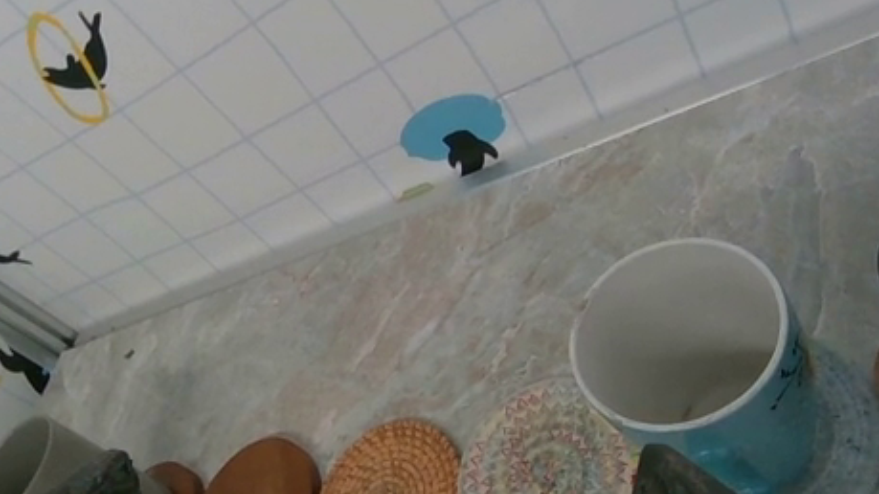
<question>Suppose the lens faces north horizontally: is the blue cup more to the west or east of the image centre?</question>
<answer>east</answer>
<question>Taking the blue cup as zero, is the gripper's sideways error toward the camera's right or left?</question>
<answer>left</answer>
